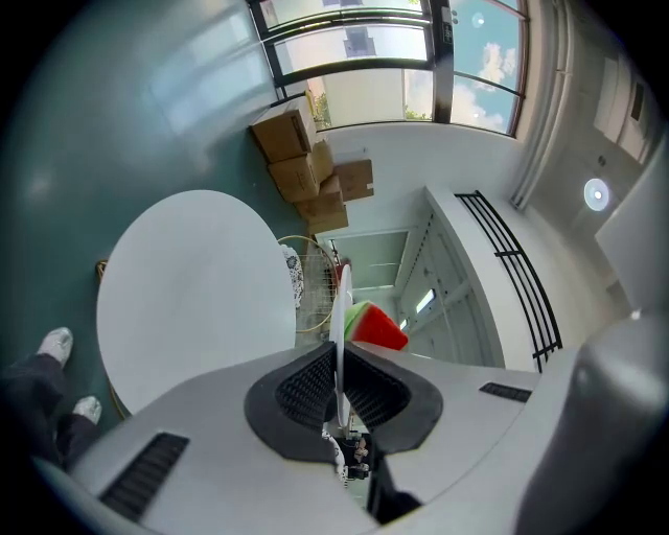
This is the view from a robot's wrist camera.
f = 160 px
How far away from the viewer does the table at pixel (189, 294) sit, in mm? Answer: 181 mm
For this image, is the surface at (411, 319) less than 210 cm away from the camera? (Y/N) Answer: N
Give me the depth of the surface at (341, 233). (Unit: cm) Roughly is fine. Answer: 359 cm
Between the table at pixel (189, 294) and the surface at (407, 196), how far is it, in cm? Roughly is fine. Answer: 331 cm
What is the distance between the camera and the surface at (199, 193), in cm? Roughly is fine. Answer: 20 cm
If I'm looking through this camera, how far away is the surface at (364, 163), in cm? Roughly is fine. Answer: 210 cm
